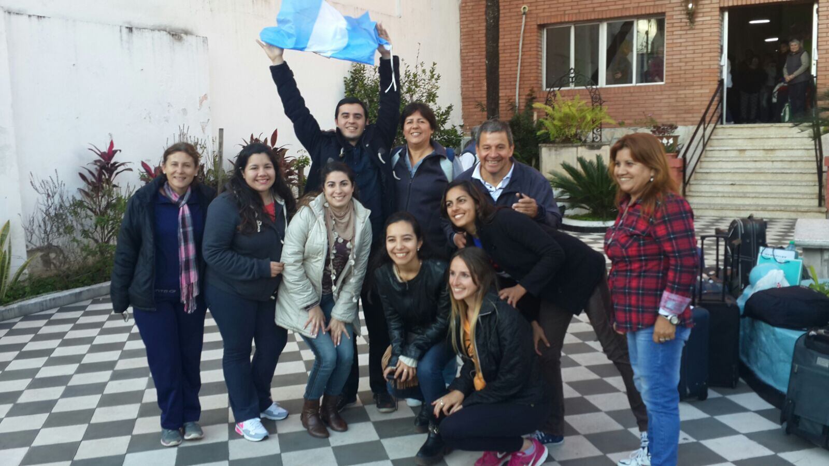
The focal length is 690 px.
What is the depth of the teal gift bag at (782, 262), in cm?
513.3
